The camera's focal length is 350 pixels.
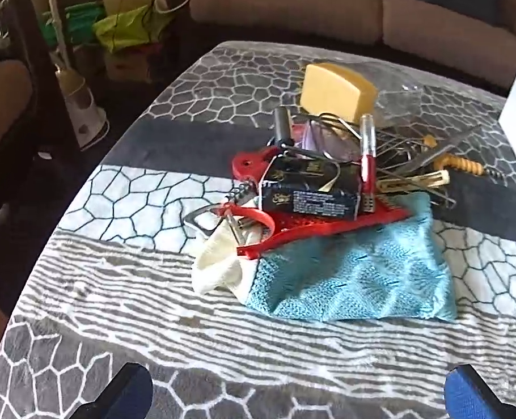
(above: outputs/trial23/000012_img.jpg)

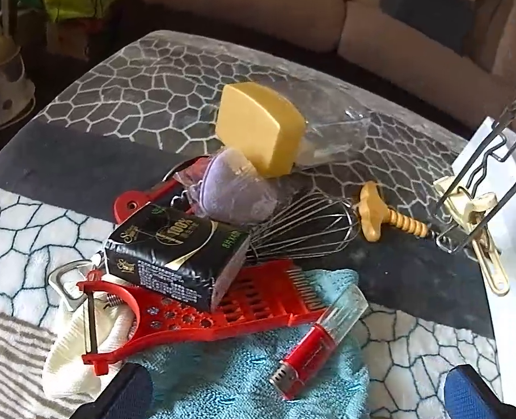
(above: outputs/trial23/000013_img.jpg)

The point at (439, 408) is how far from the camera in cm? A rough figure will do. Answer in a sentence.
The point at (439, 408) sits about 21cm away.
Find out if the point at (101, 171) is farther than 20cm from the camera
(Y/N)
Y.
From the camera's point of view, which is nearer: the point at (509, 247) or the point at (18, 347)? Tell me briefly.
Looks like the point at (18, 347).
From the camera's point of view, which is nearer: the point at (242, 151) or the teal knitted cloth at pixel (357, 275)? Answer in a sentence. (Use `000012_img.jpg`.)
It looks like the teal knitted cloth at pixel (357, 275) is nearer.
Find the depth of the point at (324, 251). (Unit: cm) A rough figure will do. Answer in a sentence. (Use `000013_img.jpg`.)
That's 29cm.
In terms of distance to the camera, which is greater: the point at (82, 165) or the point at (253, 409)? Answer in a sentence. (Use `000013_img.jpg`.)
The more distant is the point at (82, 165).
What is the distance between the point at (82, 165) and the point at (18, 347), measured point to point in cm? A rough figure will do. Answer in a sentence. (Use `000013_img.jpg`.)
I get 16cm.
